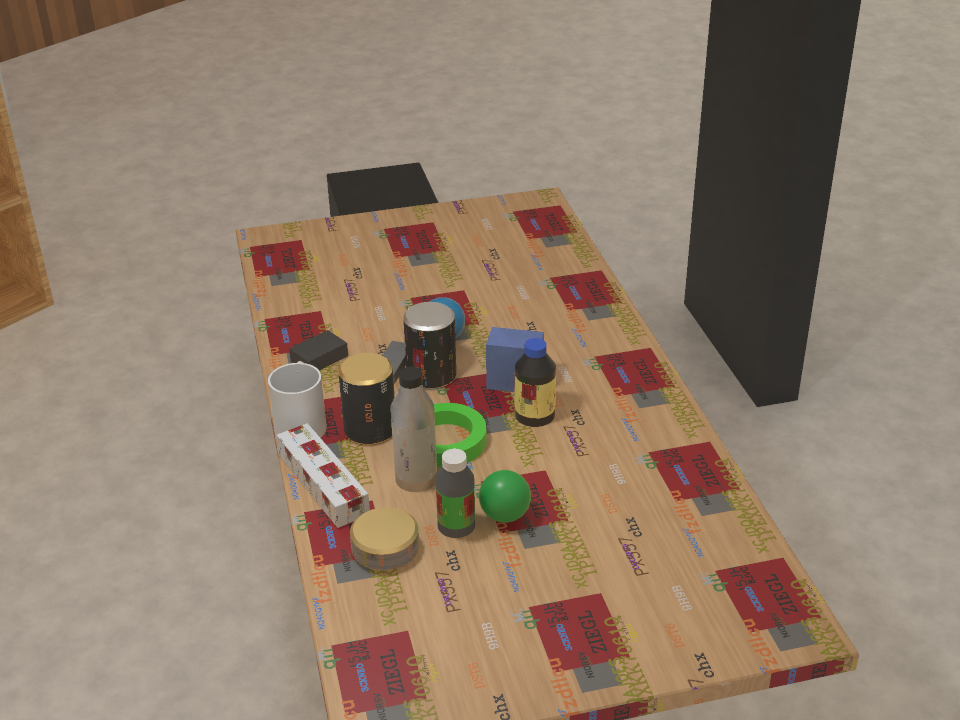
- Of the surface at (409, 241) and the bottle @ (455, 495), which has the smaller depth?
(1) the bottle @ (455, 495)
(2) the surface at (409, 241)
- 1
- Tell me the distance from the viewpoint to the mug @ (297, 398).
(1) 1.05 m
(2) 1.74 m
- 2
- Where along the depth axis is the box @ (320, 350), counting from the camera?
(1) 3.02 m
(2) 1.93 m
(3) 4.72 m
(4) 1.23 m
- 2
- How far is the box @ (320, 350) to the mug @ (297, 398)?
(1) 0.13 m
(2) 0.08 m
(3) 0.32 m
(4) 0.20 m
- 4
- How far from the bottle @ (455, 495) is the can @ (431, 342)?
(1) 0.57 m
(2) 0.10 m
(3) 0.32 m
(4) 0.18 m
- 3
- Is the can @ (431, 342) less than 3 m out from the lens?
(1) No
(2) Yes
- 2
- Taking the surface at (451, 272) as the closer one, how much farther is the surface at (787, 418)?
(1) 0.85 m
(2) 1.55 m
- 1
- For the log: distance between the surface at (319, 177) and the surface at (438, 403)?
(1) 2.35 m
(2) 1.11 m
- 1
